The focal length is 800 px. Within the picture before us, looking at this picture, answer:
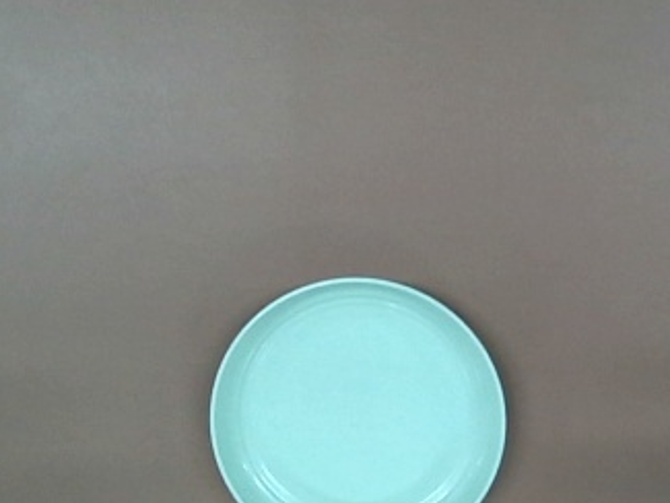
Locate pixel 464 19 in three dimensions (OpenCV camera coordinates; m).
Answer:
(0.086, -0.151, 0.525)

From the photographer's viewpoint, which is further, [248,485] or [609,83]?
[248,485]

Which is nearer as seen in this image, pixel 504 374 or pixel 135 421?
pixel 504 374

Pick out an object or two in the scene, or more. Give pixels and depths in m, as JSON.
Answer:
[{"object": "pale green plate", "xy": [361, 423], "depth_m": 0.550}]

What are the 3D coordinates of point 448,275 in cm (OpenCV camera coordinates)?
(7.8, 1.6, 53.9)

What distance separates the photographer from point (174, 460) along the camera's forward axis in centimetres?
57.6

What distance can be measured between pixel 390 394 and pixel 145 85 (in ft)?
0.871

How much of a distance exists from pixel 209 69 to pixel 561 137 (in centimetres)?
23.8

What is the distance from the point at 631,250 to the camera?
521mm

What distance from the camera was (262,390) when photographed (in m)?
0.556

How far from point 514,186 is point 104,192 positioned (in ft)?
0.913

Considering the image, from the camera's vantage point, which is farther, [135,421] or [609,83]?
[135,421]

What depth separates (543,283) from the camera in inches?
20.90

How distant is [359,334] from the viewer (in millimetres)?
545

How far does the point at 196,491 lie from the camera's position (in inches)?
22.68

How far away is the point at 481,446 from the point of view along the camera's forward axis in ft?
1.739

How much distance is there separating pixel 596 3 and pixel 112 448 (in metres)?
0.452

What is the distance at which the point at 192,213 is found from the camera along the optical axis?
55.9cm
